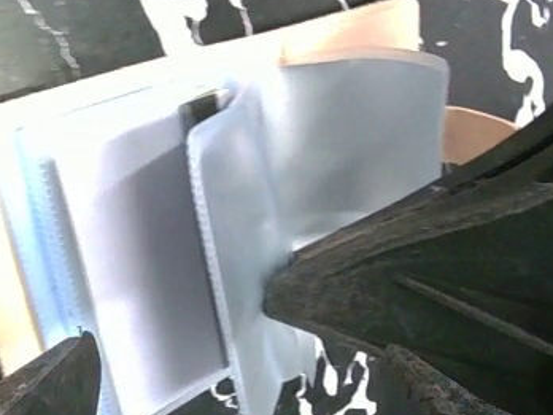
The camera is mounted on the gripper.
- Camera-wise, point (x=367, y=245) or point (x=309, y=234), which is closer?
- Point (x=367, y=245)
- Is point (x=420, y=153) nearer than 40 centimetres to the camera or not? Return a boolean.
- True
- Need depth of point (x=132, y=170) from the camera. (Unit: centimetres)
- Approximately 17.4 centimetres
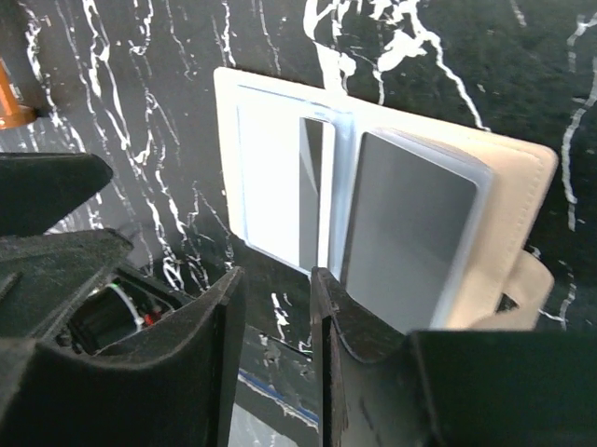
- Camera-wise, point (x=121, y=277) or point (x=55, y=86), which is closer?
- Point (x=55, y=86)
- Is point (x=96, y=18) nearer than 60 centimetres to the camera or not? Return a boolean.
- True
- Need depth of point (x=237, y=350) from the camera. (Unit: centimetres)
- Approximately 12.8 centimetres
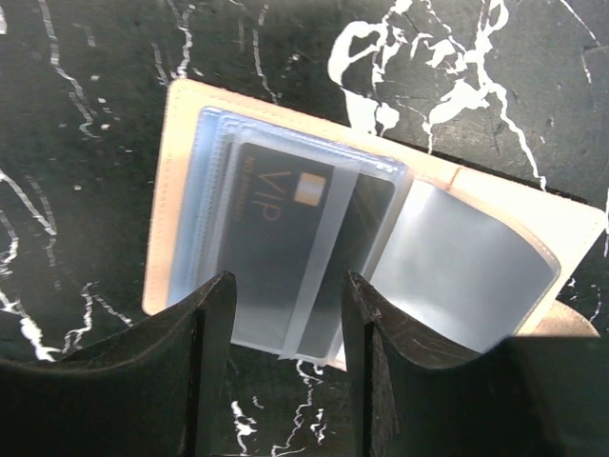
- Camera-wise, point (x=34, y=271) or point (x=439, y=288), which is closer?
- Point (x=439, y=288)
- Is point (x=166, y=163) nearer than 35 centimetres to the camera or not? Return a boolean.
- True
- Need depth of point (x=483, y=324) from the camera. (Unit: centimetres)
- Approximately 13.9 centimetres
